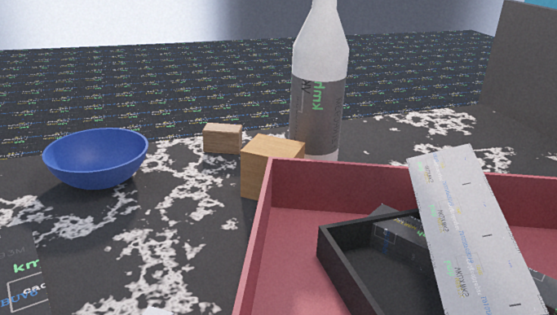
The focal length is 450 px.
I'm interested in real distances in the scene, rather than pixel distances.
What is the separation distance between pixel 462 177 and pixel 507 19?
58.4cm

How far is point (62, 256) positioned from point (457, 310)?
1.313 ft

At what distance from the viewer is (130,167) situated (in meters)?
0.589

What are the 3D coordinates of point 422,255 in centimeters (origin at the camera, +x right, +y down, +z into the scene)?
(15.1, 10.3, 46.9)

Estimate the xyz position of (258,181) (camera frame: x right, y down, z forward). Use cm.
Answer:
(-2.6, 3.2, 58.6)

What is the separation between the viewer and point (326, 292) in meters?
0.452

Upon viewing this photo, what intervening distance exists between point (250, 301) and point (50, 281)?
0.210 metres

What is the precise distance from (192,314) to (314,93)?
1.031 ft

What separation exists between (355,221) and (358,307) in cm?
10.5

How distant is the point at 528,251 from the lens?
20.42 inches

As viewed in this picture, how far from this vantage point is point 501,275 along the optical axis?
347mm

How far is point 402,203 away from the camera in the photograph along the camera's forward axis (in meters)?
0.562

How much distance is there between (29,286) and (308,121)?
373 millimetres

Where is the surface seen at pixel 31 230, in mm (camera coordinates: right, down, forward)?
(-278, 83, 512)

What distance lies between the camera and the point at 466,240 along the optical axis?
0.383 m

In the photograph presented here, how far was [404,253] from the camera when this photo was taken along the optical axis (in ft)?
1.584

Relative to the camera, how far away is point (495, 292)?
338 mm

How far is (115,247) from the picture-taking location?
50.8cm
